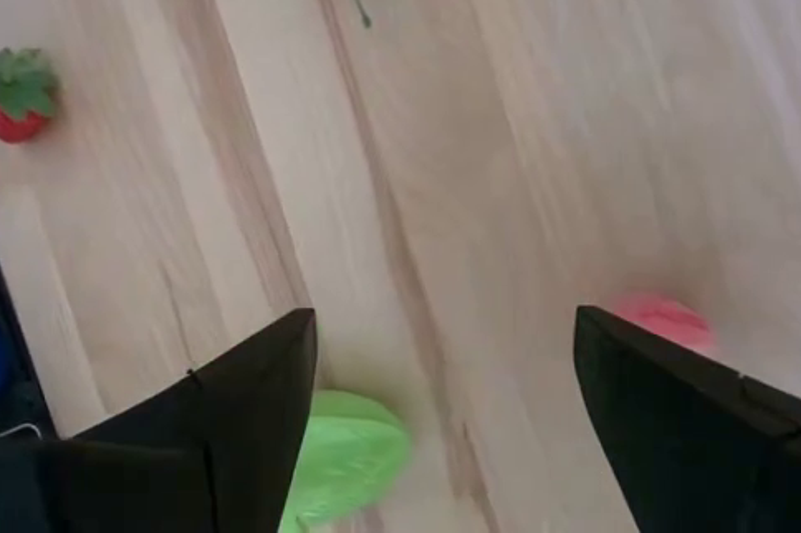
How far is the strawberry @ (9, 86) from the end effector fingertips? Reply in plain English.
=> 9.1in away.
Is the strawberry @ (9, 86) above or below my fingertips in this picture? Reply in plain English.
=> The strawberry @ (9, 86) appears above the fingertips in the picture.
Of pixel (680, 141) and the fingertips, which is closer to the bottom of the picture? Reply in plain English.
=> The fingertips are closer to the bottom edge than pixel (680, 141).
